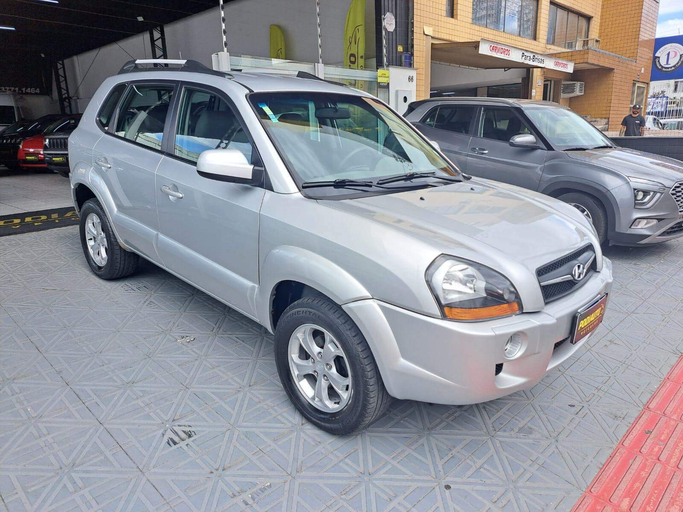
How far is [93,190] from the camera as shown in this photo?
4.09 m

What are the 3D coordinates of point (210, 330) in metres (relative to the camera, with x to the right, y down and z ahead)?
(-0.97, 0.55, 3.57)

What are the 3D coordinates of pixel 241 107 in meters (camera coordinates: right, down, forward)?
(-0.58, -0.86, 2.79)

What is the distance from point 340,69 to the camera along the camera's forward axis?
10.2 m

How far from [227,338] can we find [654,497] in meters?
2.60

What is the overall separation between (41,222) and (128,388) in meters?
5.00

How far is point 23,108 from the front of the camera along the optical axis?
22.9 m

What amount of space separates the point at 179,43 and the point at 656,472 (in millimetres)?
20345

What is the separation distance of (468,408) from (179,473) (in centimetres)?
154

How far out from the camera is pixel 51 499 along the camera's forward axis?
6.72ft

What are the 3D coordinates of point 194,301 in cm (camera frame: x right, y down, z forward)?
(-123, 38, 405)

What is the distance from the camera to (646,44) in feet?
72.2

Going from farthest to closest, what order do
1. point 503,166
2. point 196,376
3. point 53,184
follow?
point 53,184, point 503,166, point 196,376

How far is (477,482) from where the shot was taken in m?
2.19

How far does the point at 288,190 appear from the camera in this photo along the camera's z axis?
2506 millimetres

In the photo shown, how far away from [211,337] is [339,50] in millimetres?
12060

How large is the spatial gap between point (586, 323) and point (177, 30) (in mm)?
20050

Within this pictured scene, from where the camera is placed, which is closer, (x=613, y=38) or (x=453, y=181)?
(x=453, y=181)

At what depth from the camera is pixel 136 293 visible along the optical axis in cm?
419

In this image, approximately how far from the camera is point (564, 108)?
6.50m

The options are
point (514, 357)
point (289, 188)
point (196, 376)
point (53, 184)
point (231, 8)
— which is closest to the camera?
point (514, 357)

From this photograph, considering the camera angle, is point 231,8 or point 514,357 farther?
point 231,8

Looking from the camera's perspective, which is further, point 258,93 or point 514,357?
point 258,93
